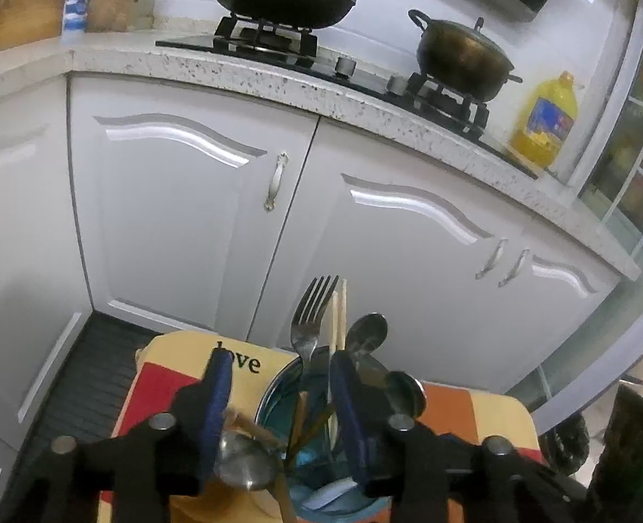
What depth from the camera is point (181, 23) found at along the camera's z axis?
0.783 meters

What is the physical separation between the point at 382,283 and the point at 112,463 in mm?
645

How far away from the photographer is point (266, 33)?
62.0cm

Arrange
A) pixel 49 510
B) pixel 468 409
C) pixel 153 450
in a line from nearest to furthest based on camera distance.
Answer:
pixel 49 510 → pixel 153 450 → pixel 468 409

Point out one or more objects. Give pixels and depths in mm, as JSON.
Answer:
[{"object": "blue cup", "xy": [284, 404], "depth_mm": 224}, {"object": "metal spoon", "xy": [243, 461], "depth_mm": 144}]

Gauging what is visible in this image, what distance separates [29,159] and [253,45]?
48.3cm

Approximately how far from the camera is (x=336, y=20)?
60.2 cm

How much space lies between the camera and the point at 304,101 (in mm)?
439

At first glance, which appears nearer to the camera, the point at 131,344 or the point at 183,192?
the point at 183,192

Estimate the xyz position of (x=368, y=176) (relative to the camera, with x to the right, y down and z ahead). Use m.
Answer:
(0.079, -0.139, 0.538)

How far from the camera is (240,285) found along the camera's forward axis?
702 millimetres

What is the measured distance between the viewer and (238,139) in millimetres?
499

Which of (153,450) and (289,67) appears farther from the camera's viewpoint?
(289,67)

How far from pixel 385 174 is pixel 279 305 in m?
0.371

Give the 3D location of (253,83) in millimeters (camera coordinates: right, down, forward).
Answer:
(-88, -254, 422)

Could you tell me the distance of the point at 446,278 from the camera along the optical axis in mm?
663

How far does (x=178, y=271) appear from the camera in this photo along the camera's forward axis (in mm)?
681

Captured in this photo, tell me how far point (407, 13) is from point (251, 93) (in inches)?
28.40
